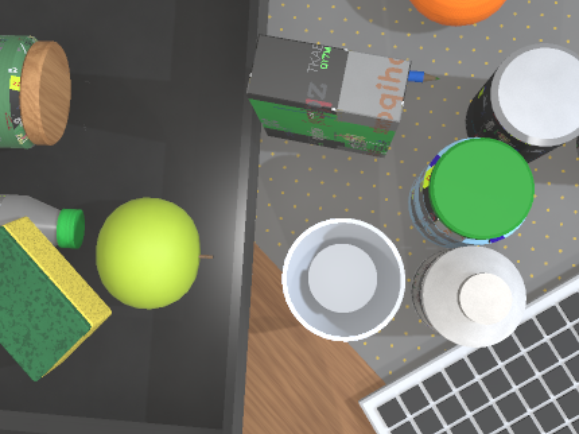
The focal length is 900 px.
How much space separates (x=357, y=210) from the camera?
695 mm

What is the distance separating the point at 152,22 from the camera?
2.322ft

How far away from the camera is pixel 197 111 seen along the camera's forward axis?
2.303ft

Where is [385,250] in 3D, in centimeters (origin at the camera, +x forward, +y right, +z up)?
(63.0, 6.6, -2.3)

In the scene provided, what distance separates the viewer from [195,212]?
2.288 ft

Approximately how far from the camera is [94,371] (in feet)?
2.279

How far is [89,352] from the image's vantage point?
696 millimetres

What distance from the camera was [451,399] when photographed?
26.22 inches

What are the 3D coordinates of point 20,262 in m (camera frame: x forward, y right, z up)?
(0.615, -0.187, -0.032)

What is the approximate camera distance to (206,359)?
691 millimetres
